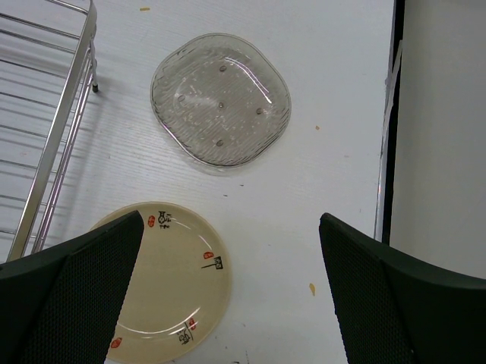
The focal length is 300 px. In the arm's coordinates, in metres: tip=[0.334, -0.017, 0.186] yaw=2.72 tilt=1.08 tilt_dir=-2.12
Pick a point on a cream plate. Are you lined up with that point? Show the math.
Cream plate: at (171, 280)
Spot straight below the gripper: (200, 230)
Offset right in the picture: about -0.027 m
Offset up in the picture: about -0.052 m
Picture right, in the arm's axes = (cos(yaw), sin(yaw)) = (cos(2.72), sin(2.72)) = (-0.912, 0.409)
Picture up, in the arm's axes = (-sin(yaw), cos(yaw)) = (-0.409, -0.912)
Move = offset right * picture right + offset up * picture up = -0.027 * (-0.912, 0.409) + (-0.052) * (-0.409, -0.912) = (0.046, 0.036) m
Goal = tip + move = (0.334, -0.017) + (0.046, 0.036) = (0.380, 0.019) m
Distance to move = sqrt(0.046^2 + 0.036^2) = 0.058 m
Lined up (within 0.02 m)? 0.058 >= 0.02, so no
